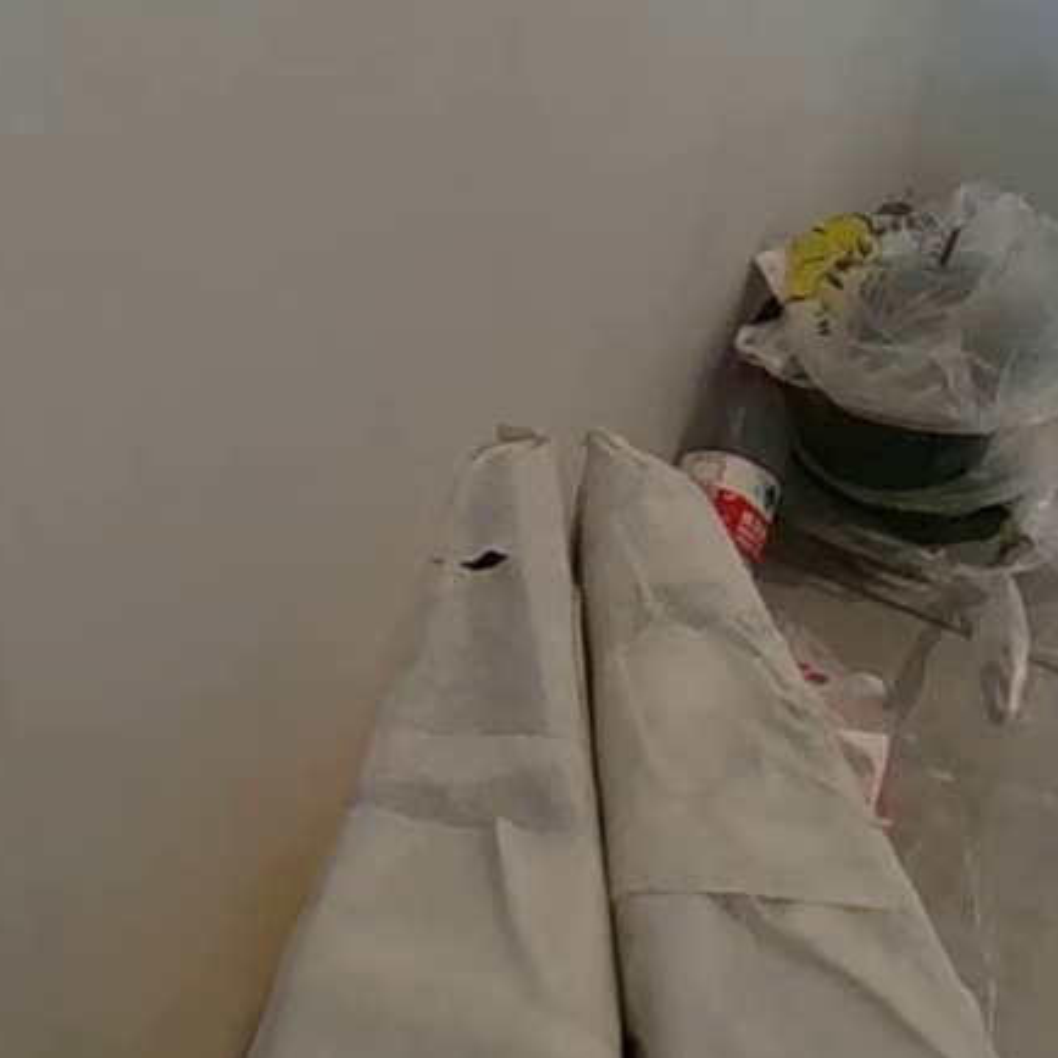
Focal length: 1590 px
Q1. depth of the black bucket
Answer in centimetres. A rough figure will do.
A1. 94 cm.

